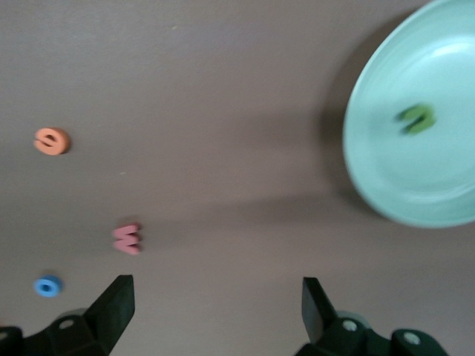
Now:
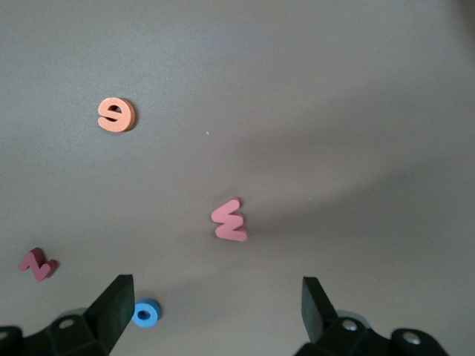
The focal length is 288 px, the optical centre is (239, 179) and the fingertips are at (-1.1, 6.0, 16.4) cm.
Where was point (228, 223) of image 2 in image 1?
[124, 240]
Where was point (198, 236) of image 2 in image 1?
[100, 243]
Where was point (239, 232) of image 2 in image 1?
[132, 248]
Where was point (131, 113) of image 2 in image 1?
[65, 144]
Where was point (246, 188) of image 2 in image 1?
[146, 217]
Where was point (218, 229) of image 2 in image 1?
[115, 243]
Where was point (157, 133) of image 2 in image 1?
[85, 160]
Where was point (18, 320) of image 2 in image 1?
out of view
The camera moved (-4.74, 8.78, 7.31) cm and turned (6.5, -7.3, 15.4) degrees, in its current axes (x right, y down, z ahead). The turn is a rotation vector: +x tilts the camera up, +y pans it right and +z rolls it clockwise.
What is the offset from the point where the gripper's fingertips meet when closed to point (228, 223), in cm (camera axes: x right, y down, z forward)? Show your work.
Same point in image 1: (124, 240)
Lens distortion: small
Without the rotation = (124, 240) rotated by (-6.5, 7.3, -15.4) degrees = (185, 296)
Shift in y = 296 - 223 = 73 px
Pixels from centre = 296 - 179 = 117 px
Depth = (focal length · move down - pixels from centre · move ahead) / shift = (288 · 8.78 - 117 · 7.31) / 73 = (2528.64 - 855.27) / 73 = 1673.37 / 73 = 22.9 cm
Right of the camera = (x - centre x) · depth / focal length = (228 - 239) · 22.9 / 288 = -0.9 cm
Down from the camera = (y - centre y) · depth / focal length = (223 - 179) · 22.9 / 288 = 3.5 cm
Offset = (right, down, depth) - fingertips = (-0.9, 3.5, 22.9) - (-1.1, 6.0, 16.4) = (0.2, -2.5, 6.5) cm
Would closing now pinch that exact spot? no
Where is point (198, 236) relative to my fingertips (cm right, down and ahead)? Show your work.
Same point in image 1: (100, 243)
Lens distortion: small
Without the rotation = (100, 243) rotated by (-6.5, 7.3, -15.4) degrees = (164, 304)
Shift in y = 304 - 236 = 68 px
Pixels from centre = 304 - 179 = 125 px
Depth = (focal length · move down - pixels from centre · move ahead) / shift = (288 · 8.78 - 125 · 7.31) / 68 = (2528.64 - 913.75) / 68 = 1614.89 / 68 = 23.7 cm
Right of the camera = (x - centre x) · depth / focal length = (198 - 239) · 23.7 / 288 = -3.4 cm
Down from the camera = (y - centre y) · depth / focal length = (236 - 179) · 23.7 / 288 = 4.7 cm
Offset = (right, down, depth) - fingertips = (-3.4, 4.7, 23.7) - (-1.1, 6.0, 16.4) = (-2.3, -1.3, 7.3) cm
Would closing now pinch that exact spot? no
